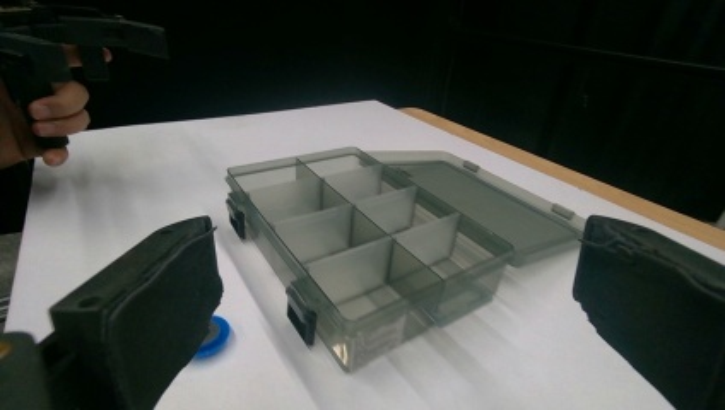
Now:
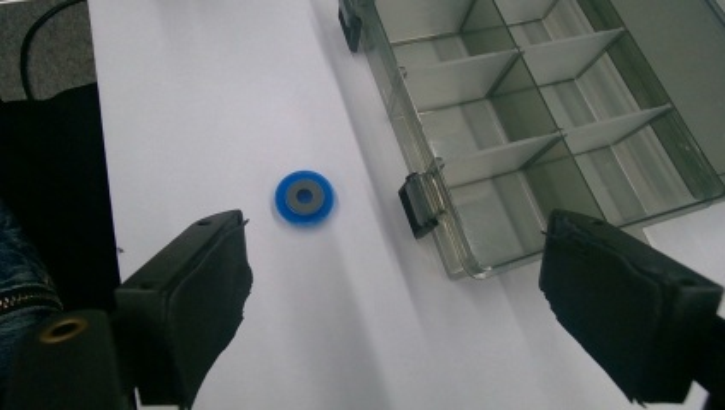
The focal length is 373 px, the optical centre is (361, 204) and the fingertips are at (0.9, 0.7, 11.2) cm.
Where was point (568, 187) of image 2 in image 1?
[422, 281]
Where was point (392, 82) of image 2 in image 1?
[271, 242]
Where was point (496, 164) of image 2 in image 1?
[360, 276]
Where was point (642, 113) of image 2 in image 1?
[443, 219]
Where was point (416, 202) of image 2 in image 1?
[297, 306]
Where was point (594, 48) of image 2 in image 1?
[407, 202]
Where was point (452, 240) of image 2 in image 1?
[328, 317]
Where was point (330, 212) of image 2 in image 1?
[229, 345]
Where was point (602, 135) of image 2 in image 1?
[431, 244]
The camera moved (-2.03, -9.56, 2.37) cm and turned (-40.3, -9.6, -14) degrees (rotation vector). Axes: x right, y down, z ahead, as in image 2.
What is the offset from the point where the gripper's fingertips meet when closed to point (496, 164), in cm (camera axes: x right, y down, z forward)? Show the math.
Same point in image 1: (360, 276)
Lens distortion: small
Corrected for the turn = (360, 276) rotated by (40.3, 9.6, 14) degrees = (446, 2)
Parallax in y = 2 − 164 = -162 px
Pixels from centre = 2 − 204 = -202 px
Depth = (focal length × move down − pixels from centre × move ahead) / parallax = (373 × (-9.56) − (-202) × 2.37) / (-162) = (-3565.88 − (-478.74)) / (-162) = -3087.14 / (-162) = 19.1 cm
Right of the camera = (x − centre x) × depth / focal length = (496 − 361) × 19.1 / 373 = 6.9 cm
Down from the camera = (y − centre y) × depth / focal length = (164 − 204) × 19.1 / 373 = -2.0 cm
From the fingertips = (right, down, depth) − fingertips = (6.9, -2.0, 19.1) − (0.9, 0.7, 11.2) = (6.0, -2.7, 7.9) cm
If I closed now, would that point be between the fingertips? no
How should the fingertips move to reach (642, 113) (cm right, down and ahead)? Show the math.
Same point in image 1: (443, 219)
Lens distortion: small
Corrected for the turn = (443, 219) rotated by (40.3, 9.6, 14) degrees = (575, -54)
Parallax in y = -54 − 113 = -167 px
Pixels from centre = -54 − 204 = -258 px
Depth = (focal length × move down − pixels from centre × move ahead) / parallax = (373 × (-9.56) − (-258) × 2.37) / (-167) = (-3565.88 − (-611.46)) / (-167) = -2954.42 / (-167) = 17.7 cm
Right of the camera = (x − centre x) × depth / focal length = (642 − 361) × 17.7 / 373 = 13.3 cm
Down from the camera = (y − centre y) × depth / focal length = (113 − 204) × 17.7 / 373 = -4.3 cm
From the fingertips = (right, down, depth) − fingertips = (13.3, -4.3, 17.7) − (0.9, 0.7, 11.2) = (12.4, -5.0, 6.5) cm
If I closed now, would that point be between the fingertips? no
